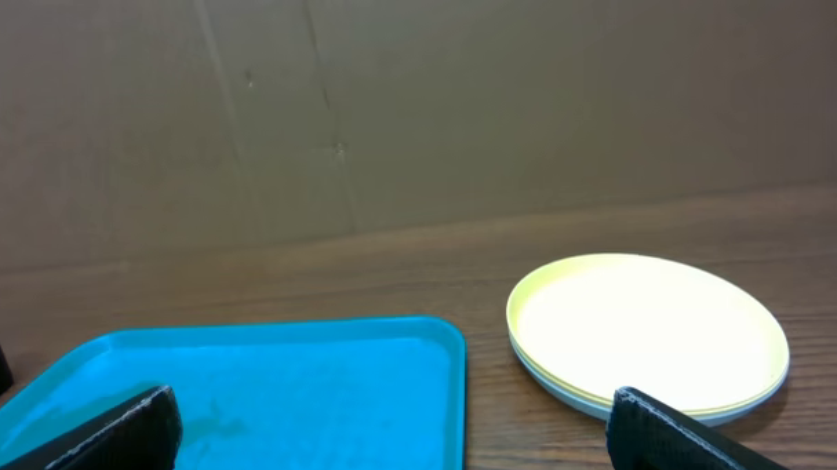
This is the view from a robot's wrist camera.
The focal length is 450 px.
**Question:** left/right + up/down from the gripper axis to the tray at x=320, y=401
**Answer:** It's 5.8 cm left and 18.9 cm down.

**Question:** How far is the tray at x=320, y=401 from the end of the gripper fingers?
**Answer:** Around 28.1 cm, I'd say.

